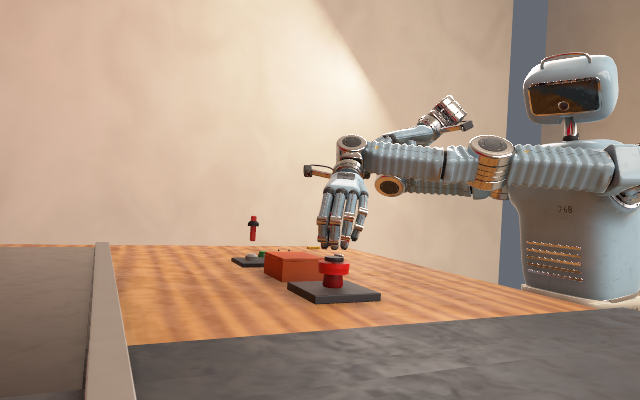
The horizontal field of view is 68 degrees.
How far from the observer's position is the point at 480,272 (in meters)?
3.14

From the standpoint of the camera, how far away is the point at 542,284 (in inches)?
45.68

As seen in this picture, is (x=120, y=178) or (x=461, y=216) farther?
(x=461, y=216)

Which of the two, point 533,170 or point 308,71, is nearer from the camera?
point 533,170

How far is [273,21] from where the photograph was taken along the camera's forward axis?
97.77 inches

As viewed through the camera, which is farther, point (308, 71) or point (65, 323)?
point (308, 71)

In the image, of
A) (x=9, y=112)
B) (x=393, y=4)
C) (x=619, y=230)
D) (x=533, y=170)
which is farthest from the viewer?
(x=393, y=4)

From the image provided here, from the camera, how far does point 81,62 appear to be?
2107 mm

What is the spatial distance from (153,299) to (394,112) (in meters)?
2.33

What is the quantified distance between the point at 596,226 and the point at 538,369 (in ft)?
2.45

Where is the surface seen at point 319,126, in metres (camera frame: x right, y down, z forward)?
(-0.003, -0.408, 2.611)

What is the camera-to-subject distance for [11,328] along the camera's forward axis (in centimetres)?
45.4

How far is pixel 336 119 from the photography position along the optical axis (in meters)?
2.65

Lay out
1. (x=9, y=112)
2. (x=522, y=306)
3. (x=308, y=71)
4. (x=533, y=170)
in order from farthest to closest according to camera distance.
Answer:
(x=308, y=71)
(x=9, y=112)
(x=533, y=170)
(x=522, y=306)

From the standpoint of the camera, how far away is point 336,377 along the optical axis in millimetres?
373

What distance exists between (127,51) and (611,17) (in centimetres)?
294.7

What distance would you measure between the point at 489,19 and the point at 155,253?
2790 mm

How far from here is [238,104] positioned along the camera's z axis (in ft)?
7.92

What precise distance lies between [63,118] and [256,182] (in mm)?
928

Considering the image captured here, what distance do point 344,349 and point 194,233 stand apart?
1998 mm

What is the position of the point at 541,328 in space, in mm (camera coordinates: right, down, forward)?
(266, 154, 564)

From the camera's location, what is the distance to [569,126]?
113.2 centimetres

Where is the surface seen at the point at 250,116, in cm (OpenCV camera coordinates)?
(-36.1, -43.3, 244.3)
